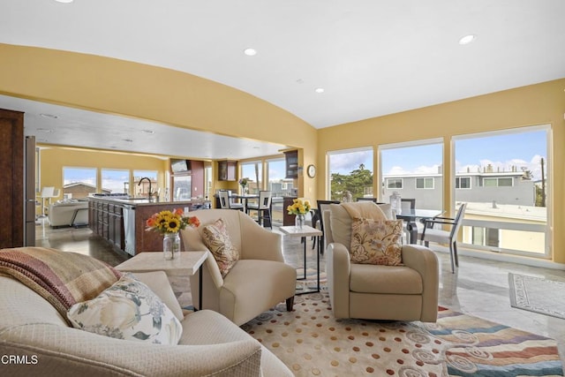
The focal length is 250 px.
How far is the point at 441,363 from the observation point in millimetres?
1695

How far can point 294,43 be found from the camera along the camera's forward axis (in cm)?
319

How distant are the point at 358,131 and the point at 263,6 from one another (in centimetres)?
403

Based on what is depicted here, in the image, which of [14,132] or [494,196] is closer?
[14,132]

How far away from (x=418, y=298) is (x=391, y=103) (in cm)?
398

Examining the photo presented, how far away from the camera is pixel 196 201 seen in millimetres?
5066

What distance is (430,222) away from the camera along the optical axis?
4.13 metres

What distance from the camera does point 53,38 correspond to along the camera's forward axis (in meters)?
2.88

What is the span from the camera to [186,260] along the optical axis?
1736 millimetres

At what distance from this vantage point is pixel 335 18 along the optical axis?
8.85 feet

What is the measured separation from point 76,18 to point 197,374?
140 inches

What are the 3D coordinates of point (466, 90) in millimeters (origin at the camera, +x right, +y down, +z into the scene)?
(3057, -1628, 4199)

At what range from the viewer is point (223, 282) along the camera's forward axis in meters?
1.93

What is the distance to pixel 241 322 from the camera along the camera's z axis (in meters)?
1.86

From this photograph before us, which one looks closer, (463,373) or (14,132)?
(463,373)

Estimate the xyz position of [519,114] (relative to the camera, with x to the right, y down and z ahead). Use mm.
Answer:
(3754, -1174, 4004)

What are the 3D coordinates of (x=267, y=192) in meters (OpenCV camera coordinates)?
(-0.43, 0.10, 7.09)

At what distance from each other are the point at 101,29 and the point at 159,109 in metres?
1.23

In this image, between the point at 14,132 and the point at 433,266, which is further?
the point at 14,132

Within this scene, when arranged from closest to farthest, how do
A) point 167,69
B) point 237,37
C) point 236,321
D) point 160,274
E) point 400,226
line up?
1. point 160,274
2. point 236,321
3. point 400,226
4. point 237,37
5. point 167,69

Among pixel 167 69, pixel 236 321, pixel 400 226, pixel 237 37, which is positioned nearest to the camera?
pixel 236 321

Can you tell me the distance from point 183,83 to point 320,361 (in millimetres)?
4215

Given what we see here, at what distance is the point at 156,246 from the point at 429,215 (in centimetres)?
437
